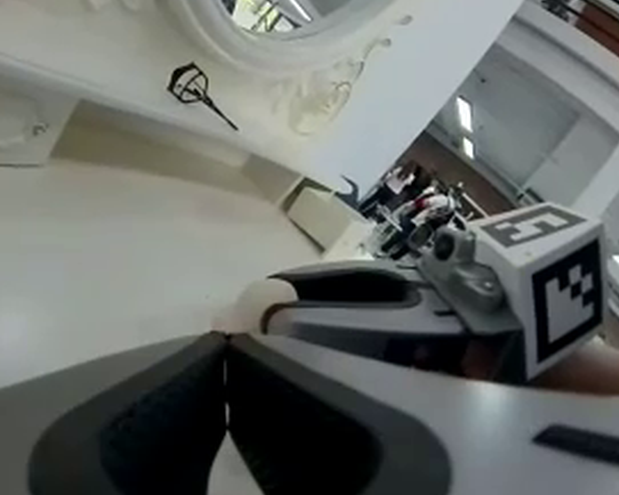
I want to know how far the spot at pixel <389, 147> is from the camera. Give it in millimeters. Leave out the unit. 1142
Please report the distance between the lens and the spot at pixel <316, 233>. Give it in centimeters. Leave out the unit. 57
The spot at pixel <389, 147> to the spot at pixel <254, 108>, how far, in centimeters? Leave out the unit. 74
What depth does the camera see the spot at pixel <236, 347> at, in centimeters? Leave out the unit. 11
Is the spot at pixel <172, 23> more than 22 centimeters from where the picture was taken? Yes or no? yes
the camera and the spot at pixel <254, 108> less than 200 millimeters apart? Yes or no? no
